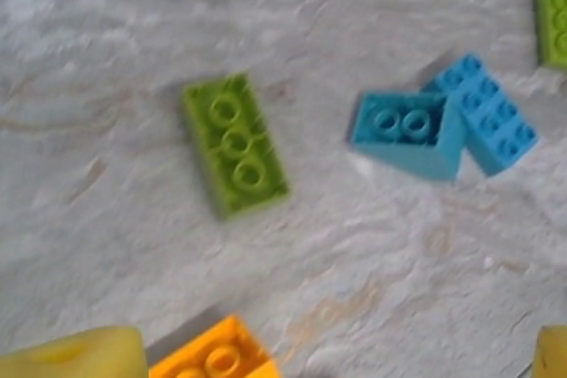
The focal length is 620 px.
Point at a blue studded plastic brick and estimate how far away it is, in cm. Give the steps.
Location: (498, 140)
Edges: (448, 69), (516, 161)
Size in the image = √((516 − 448)² + (161 − 69)²) = 114 px
Real size ≈ 6.1 cm
Depth = focal length × real size ÷ size in the image = 620 × 6.1 ÷ 114 = 33.2 cm
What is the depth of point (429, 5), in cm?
37.4
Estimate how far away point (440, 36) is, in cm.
36.9
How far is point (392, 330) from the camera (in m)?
0.300
